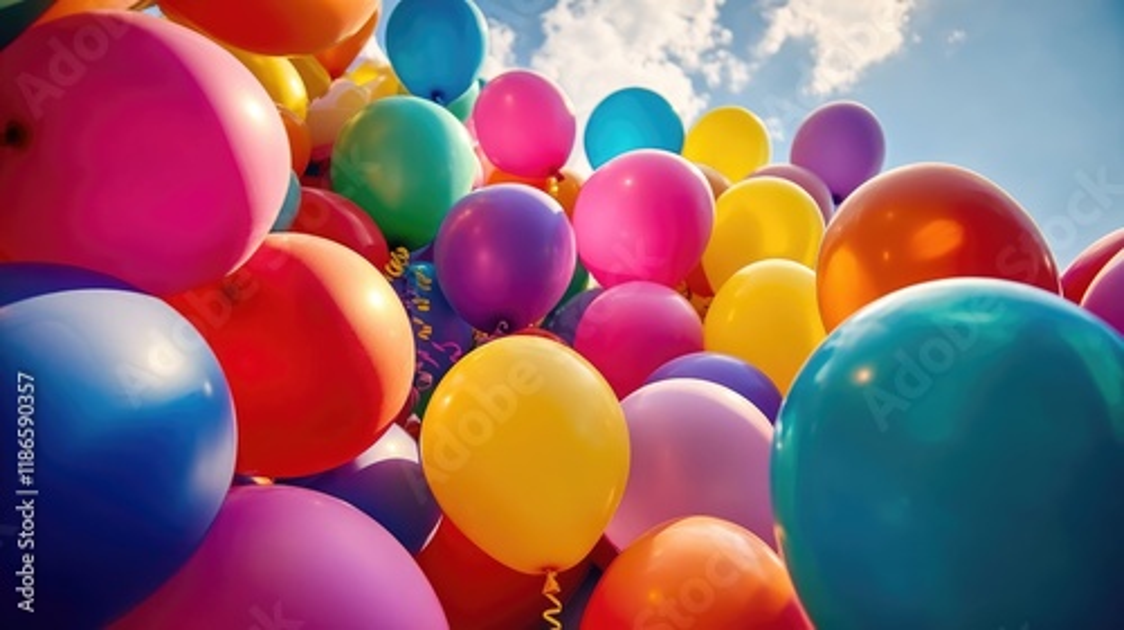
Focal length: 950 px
Input: Please work out how wide the yellow balloon at 527,453 is. Measure in cm. Roughly is fine. Number only.
Output: 27
Input: will need to grip the teal balloon at 405,167, how wide is it
Measure in cm. Roughly is fine. Number only.
Output: 26
Input: In this picture, how far from the camera is the orange balloon at 925,237 in cm? Roughly is fine. Number only.
Output: 114
Input: Which is nearer to the camera, would you say: the teal balloon at 405,167 or the yellow balloon at 527,453?
Output: yellow balloon
